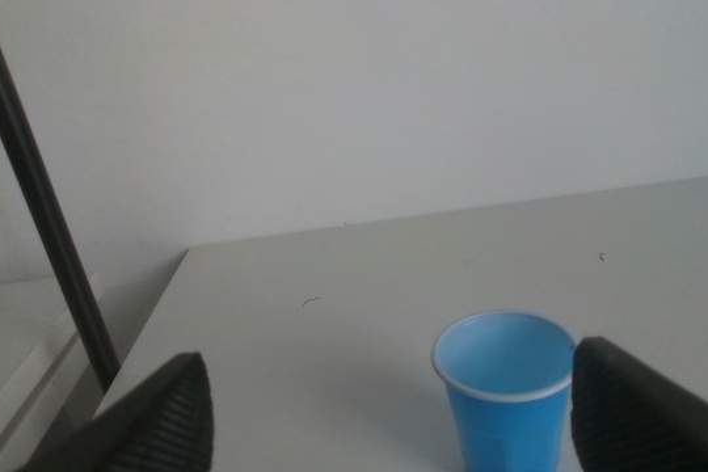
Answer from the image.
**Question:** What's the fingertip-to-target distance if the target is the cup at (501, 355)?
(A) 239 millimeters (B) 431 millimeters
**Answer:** A

